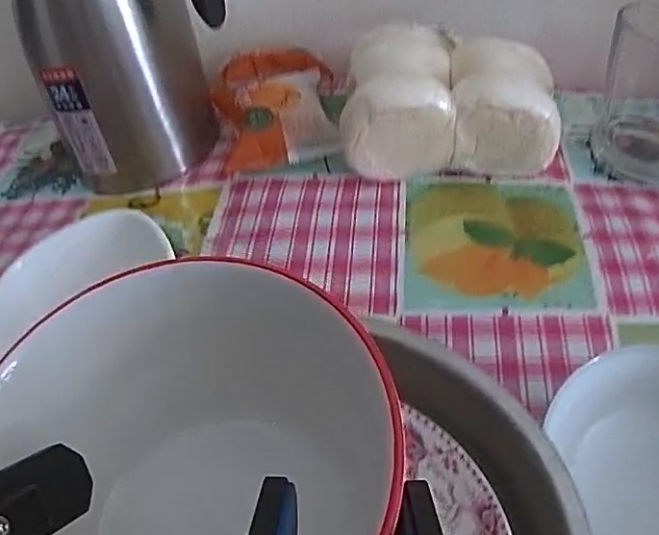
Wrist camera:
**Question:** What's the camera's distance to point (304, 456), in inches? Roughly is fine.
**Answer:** That's 6 in.

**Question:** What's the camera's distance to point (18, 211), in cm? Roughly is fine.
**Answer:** 45 cm from the camera.

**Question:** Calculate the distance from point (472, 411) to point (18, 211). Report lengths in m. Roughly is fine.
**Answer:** About 0.41 m.

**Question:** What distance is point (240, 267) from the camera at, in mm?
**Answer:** It's 148 mm away.

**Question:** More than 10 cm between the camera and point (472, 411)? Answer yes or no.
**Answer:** yes

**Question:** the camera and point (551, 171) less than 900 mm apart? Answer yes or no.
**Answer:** yes

